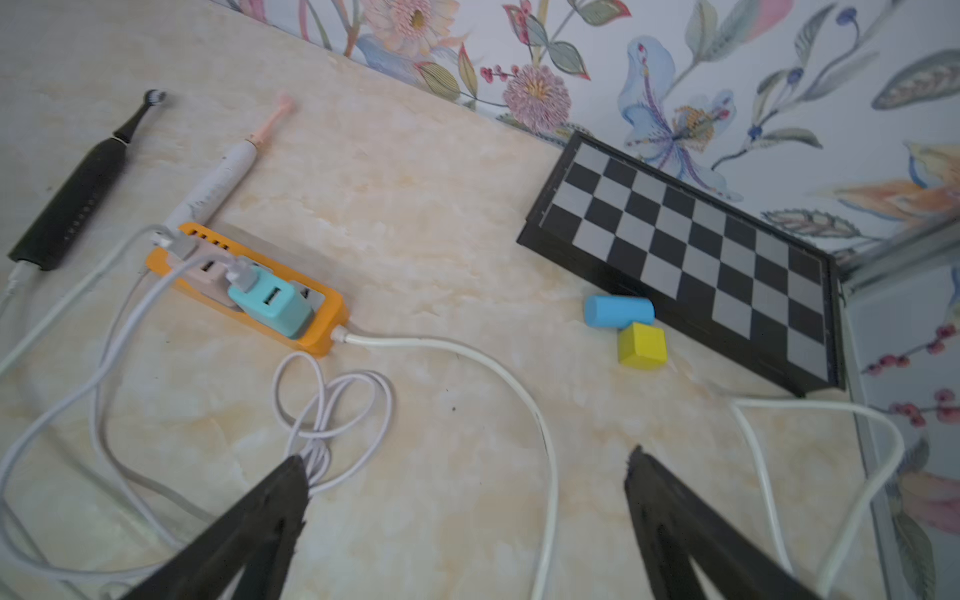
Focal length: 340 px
To aim directly at the black toothbrush at (101, 157), the end effector must shift, in its own camera frame, up.
To bring the tool in line with the black toothbrush at (101, 157), nudge it left.
